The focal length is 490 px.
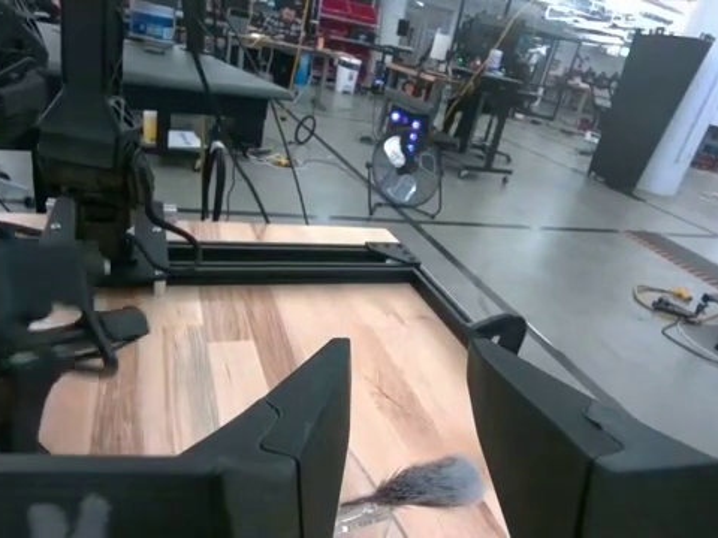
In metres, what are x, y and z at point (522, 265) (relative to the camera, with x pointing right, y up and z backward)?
(1.014, 0.023, -2.988)

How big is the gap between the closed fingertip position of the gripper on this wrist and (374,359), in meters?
0.375

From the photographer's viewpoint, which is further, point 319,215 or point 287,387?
point 319,215

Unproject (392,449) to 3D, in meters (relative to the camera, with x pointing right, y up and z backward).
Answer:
(0.026, -0.141, -0.378)

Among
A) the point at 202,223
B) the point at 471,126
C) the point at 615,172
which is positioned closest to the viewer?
the point at 202,223

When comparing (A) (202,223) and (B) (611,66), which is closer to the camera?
(A) (202,223)

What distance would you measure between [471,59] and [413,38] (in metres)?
0.790

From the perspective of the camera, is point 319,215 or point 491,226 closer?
point 319,215

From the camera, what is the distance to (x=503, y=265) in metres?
2.929

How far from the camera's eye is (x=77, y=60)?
1.303 ft

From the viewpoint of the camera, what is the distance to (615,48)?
4702mm

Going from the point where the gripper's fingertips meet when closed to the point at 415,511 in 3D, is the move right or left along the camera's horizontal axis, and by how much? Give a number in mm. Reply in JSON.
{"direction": "right", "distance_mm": 27}

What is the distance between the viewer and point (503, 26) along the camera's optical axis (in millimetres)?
4118

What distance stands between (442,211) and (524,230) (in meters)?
0.630

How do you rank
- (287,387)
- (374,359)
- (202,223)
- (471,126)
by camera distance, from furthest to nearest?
(471,126), (202,223), (374,359), (287,387)

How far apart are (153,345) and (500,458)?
0.403 meters

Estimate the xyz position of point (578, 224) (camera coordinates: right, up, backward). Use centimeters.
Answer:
(176.1, 35.5, -386.7)

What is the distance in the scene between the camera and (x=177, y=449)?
33.8 cm

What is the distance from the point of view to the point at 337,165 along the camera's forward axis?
4.102 m

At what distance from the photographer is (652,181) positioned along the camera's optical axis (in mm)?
4792

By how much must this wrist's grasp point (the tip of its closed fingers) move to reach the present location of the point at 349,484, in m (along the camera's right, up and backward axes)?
(-0.018, -0.134, -0.232)

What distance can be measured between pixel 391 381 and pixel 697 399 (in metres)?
2.179

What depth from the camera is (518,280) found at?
108.98 inches

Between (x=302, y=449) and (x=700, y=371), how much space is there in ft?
9.061

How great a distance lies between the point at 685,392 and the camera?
81.42 inches

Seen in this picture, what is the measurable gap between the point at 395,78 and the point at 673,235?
2.826 metres

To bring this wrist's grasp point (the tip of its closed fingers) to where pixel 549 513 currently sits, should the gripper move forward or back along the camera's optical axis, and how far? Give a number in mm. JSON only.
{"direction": "back", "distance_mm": 40}
